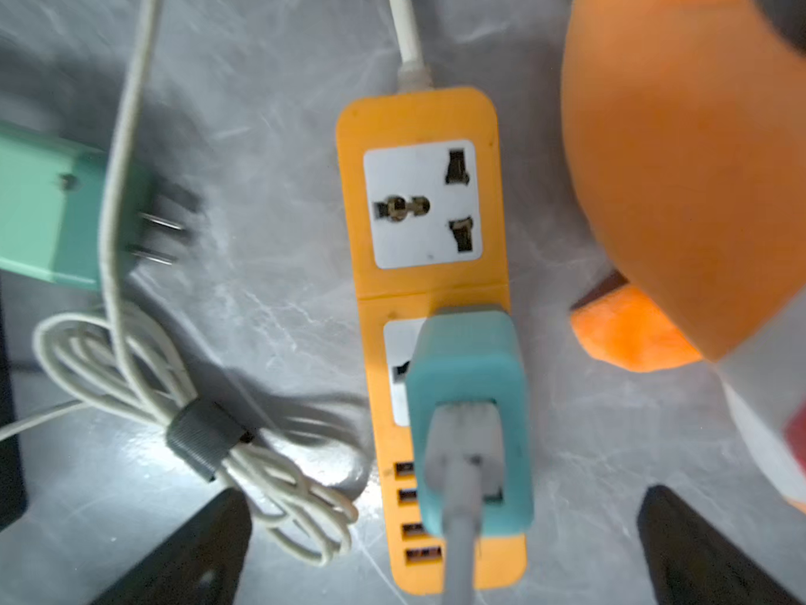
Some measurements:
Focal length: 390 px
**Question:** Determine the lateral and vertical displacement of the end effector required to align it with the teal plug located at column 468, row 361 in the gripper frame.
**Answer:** right: 0.007 meters, then up: 0.035 meters

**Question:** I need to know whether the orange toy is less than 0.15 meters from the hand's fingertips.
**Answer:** yes

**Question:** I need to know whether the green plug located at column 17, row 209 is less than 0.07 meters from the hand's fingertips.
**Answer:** no

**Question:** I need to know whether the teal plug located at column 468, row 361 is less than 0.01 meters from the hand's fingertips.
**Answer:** no

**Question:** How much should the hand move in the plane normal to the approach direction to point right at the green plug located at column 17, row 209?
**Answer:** left: 0.127 meters, then up: 0.053 meters

